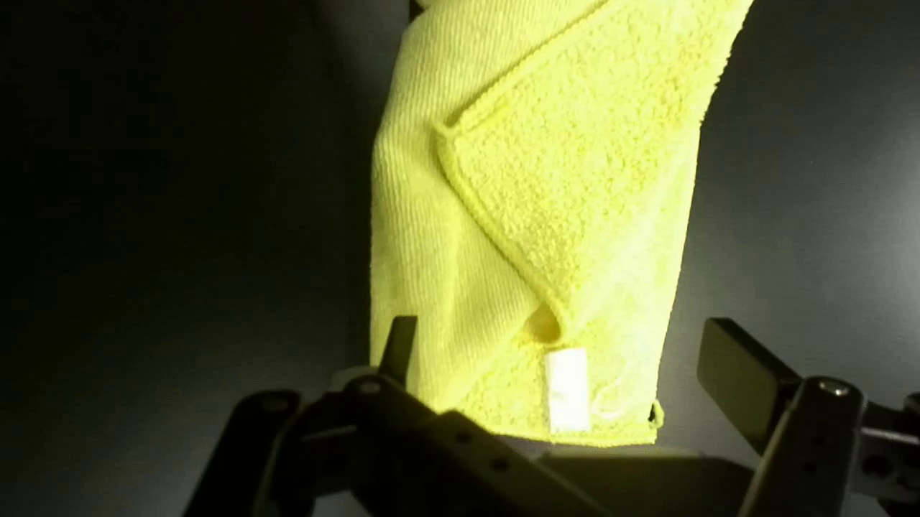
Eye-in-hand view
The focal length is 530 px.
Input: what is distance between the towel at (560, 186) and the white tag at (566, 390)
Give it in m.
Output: 0.09
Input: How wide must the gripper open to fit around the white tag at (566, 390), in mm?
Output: 19
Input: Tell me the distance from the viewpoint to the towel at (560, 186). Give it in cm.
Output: 21
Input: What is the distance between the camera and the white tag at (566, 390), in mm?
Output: 227
